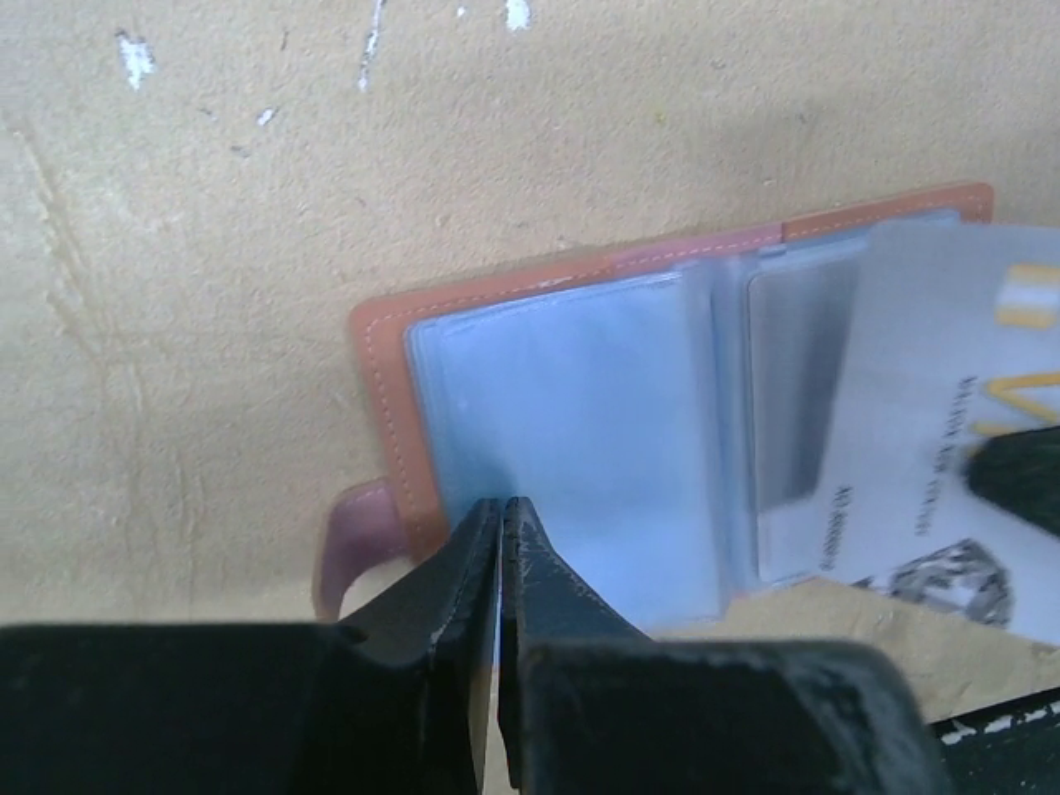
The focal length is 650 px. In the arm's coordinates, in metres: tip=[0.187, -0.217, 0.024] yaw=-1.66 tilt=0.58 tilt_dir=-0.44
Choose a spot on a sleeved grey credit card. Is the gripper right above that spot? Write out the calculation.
Sleeved grey credit card: at (951, 363)
Spot straight below the gripper: (494, 490)
Error right in the picture ≈ 0.081 m
Error up in the picture ≈ 0.039 m
Picture right, in the arm's axes = (cos(yaw), sin(yaw)) = (cos(-1.66), sin(-1.66)) = (-0.089, -0.996)
Picture up, in the arm's axes = (-sin(yaw), cos(yaw)) = (0.996, -0.089)
Move = error right · picture right + error up · picture up = 0.081 · (-0.089, -0.996) + 0.039 · (0.996, -0.089) = (0.032, -0.084) m
Target = tip + move = (0.187, -0.217) + (0.032, -0.084) = (0.219, -0.301) m
Length of the move = √(0.032² + (-0.084)²) = 0.090 m
Lined up (within 0.02 m)? 0.090 ≥ 0.02, so no
